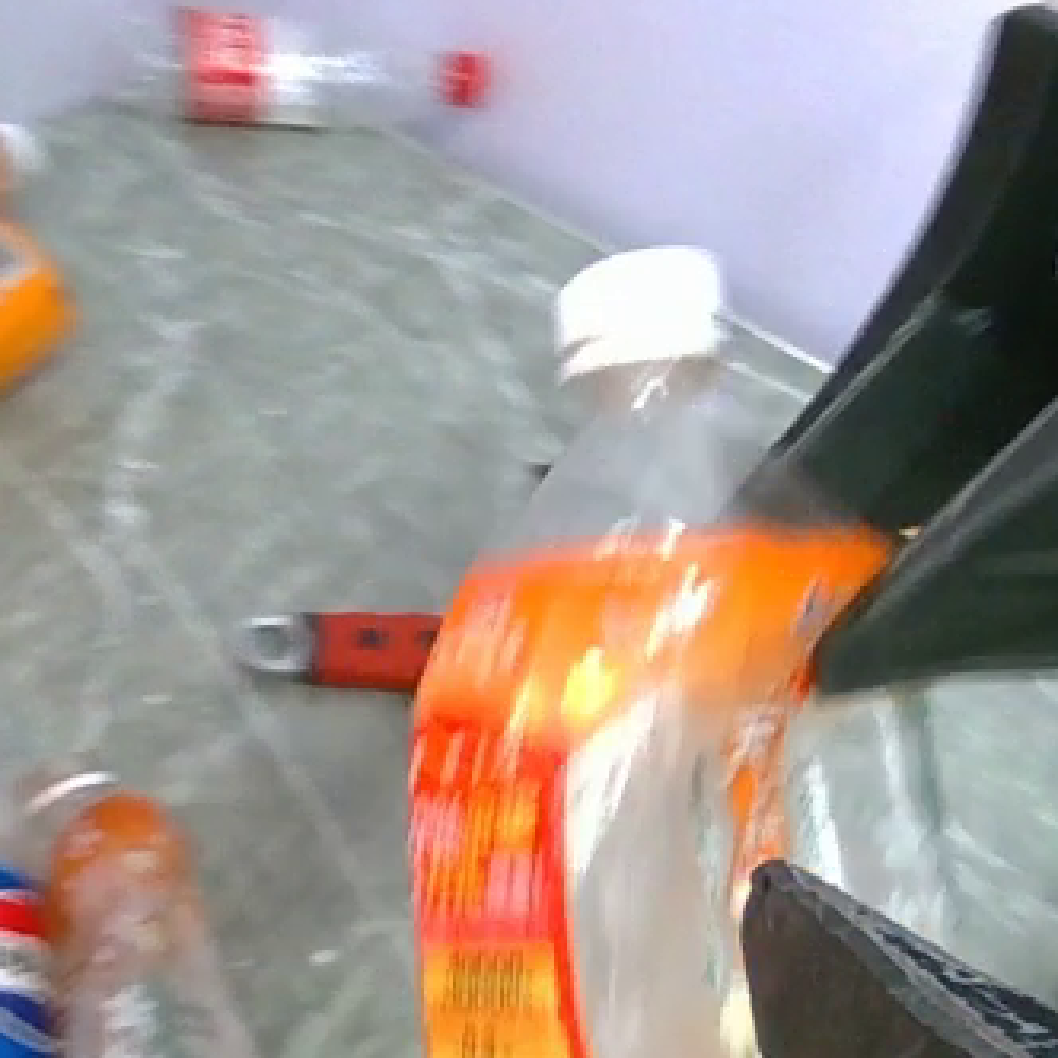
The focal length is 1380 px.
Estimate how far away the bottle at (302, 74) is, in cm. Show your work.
Real size ≈ 21.4 cm
Endpoints: (139, 59), (485, 91)
Size in the image = √((485 − 139)² + (91 − 59)²) = 347 px
Distance = focal length × real size / size in the image = 1380 × 21.4 / 347 = 85.1 cm
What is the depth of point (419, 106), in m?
0.864
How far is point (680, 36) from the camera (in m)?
0.773
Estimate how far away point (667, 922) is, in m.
0.221
